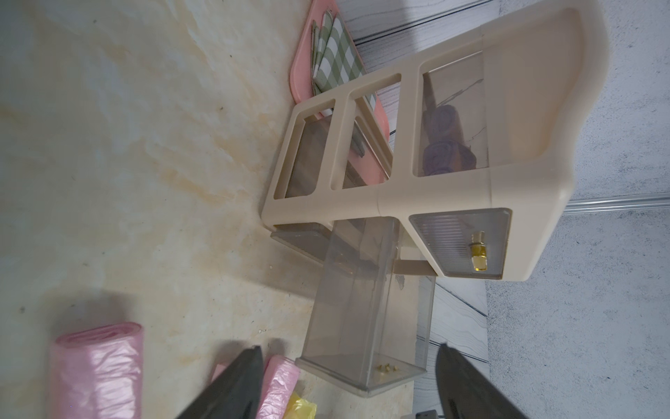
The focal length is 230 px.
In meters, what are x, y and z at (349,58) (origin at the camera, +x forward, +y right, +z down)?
(0.420, 0.013, -0.272)

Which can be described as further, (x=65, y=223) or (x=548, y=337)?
(x=548, y=337)

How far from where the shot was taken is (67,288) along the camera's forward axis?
137 millimetres

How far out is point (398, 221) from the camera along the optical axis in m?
0.190

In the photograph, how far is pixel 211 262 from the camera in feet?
0.690

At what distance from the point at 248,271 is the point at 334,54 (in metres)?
0.334

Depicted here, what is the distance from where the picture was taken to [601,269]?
0.653 metres

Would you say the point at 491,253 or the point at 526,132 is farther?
the point at 491,253

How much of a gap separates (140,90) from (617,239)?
1.053 m

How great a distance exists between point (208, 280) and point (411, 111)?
0.222 m

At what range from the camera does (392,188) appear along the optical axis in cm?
17.7

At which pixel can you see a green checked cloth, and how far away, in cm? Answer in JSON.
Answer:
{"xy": [337, 53], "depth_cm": 38.3}

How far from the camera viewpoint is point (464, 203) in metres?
0.150

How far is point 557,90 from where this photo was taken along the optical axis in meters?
0.136

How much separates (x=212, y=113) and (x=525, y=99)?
0.806 ft

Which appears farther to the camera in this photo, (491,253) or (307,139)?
(307,139)

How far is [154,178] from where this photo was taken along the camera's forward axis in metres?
0.176

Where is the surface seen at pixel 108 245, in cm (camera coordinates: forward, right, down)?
(15.3, -15.2, 1.5)
